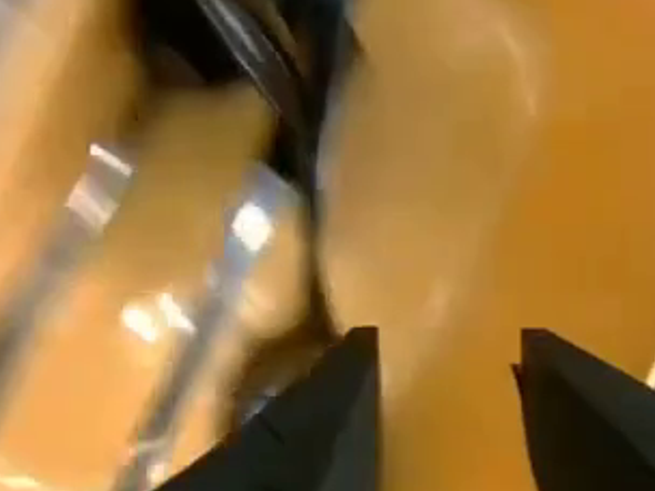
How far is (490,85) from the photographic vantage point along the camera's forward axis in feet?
0.611

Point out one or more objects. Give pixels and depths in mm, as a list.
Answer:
- orange bin (554,147): 175 mm

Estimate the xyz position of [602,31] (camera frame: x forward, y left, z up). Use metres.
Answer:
(0.162, -0.066, 0.052)

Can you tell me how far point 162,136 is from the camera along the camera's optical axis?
0.527ft

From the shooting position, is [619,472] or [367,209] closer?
[619,472]

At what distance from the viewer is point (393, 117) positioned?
17.9 centimetres

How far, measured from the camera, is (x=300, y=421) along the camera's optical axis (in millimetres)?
74

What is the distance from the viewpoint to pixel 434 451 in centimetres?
16.4

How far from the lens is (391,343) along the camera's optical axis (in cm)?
18.2

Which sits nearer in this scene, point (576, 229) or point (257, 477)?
point (257, 477)

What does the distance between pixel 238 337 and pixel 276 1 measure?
76 millimetres

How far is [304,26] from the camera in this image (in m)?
0.153

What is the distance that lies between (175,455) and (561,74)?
0.436 feet

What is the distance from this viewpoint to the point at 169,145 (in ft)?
0.526

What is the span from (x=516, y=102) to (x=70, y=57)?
11.3 cm

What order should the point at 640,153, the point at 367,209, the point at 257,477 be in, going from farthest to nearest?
the point at 367,209
the point at 640,153
the point at 257,477

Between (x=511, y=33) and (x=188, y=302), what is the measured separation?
0.357 feet

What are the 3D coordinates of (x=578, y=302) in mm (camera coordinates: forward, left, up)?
(158, -59, -13)
